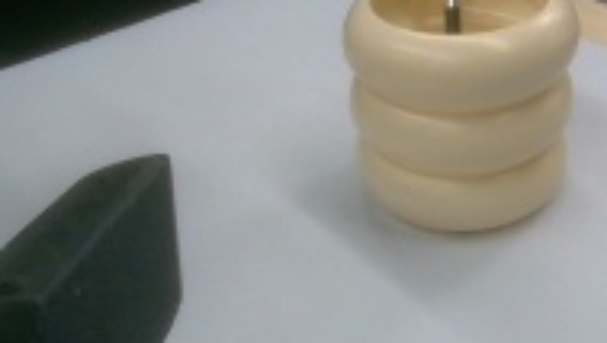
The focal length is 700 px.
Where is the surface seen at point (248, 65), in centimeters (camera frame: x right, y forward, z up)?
(-3.6, 48.6, 7.3)

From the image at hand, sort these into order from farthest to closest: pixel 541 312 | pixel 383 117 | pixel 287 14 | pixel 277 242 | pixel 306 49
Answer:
pixel 287 14 → pixel 306 49 → pixel 277 242 → pixel 383 117 → pixel 541 312

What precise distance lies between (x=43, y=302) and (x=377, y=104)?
0.25 metres

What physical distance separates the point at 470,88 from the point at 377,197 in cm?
8.4

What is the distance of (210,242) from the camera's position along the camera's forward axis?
0.34m

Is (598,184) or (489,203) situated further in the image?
(598,184)

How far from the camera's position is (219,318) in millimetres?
301

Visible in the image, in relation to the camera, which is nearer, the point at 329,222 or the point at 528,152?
the point at 528,152

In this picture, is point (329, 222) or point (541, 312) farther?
point (329, 222)

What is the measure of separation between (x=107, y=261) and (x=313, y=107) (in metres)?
0.35

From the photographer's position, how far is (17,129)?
0.45 metres

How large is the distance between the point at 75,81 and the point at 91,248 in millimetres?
446

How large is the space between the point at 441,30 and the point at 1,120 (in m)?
0.29

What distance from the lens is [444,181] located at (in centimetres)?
30.2

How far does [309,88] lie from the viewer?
44.8cm

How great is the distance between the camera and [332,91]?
0.44 metres

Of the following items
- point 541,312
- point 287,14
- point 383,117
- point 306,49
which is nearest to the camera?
point 541,312

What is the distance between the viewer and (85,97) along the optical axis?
1.552 feet

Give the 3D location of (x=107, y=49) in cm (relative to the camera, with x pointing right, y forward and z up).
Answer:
(-14.3, 53.0, 9.1)

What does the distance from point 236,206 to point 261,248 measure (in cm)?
3.6

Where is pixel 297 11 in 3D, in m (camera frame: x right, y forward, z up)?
(-0.004, 0.549, 0.127)

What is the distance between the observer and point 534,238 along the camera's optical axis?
0.31 m

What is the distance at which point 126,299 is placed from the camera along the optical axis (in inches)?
3.22
